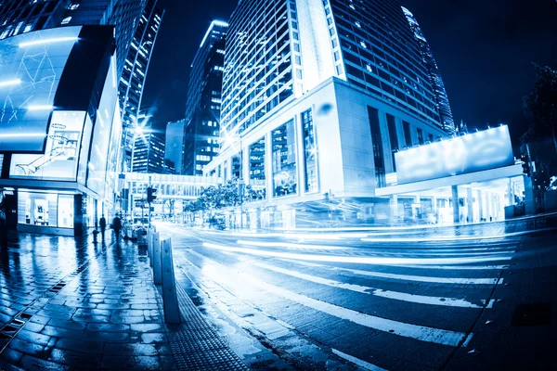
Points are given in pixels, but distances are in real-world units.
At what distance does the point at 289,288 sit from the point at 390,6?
8984 cm

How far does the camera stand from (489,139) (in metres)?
22.9

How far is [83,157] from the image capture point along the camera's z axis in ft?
62.9

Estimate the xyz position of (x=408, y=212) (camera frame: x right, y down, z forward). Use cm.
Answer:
(1869, 393, 3319)

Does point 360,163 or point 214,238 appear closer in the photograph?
point 214,238

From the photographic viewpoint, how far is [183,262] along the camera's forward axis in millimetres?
9781

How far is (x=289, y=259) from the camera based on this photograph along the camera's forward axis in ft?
32.1

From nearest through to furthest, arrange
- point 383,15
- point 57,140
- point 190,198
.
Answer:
point 57,140 < point 383,15 < point 190,198

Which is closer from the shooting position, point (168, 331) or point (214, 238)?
point (168, 331)

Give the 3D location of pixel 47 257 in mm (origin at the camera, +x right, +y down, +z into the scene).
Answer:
(-8982, 2801, 9016)

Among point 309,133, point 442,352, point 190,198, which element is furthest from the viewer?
point 190,198

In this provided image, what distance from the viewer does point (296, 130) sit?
134ft

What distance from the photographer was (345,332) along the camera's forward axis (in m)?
3.38

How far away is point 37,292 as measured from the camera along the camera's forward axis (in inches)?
188

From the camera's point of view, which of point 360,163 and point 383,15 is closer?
point 360,163

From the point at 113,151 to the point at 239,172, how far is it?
31.7 meters

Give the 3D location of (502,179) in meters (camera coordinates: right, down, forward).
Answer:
(21.26, -0.57, 21.95)

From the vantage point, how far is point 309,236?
69.9 ft

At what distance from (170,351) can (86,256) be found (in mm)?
9823

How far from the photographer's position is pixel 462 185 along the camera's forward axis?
25000 mm

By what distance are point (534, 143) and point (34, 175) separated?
4165cm

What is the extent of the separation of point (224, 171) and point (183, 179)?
1431 cm

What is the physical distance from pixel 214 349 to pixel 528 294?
5.05 metres
